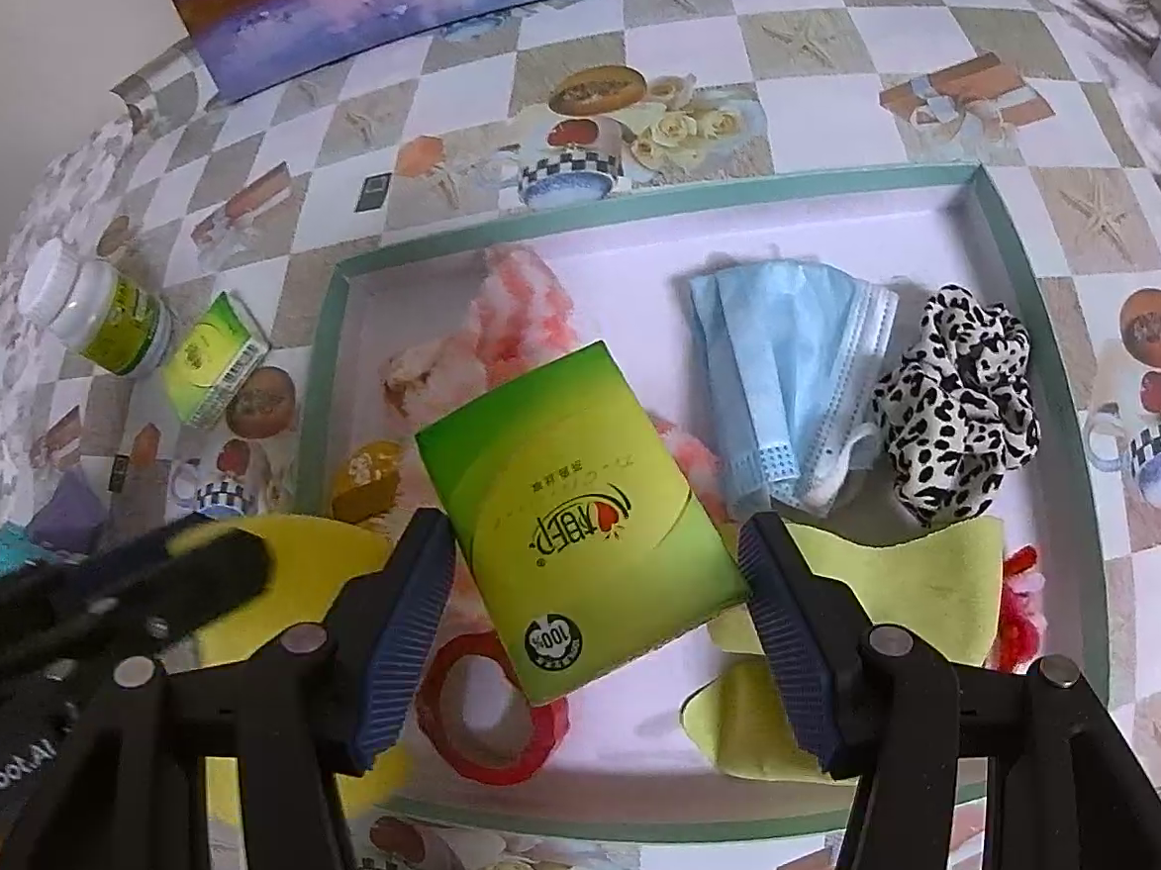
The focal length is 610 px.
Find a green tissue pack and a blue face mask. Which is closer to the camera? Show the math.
Green tissue pack: at (592, 553), depth ≈ 10.9 cm
Blue face mask: at (790, 338), depth ≈ 20.1 cm
Depths: 10.9 < 20.1
Closer to the camera: green tissue pack
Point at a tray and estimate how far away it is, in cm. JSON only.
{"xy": [626, 777], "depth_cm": 18.0}
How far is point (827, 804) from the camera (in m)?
0.157
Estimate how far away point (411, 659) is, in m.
0.088
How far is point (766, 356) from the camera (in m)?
0.195
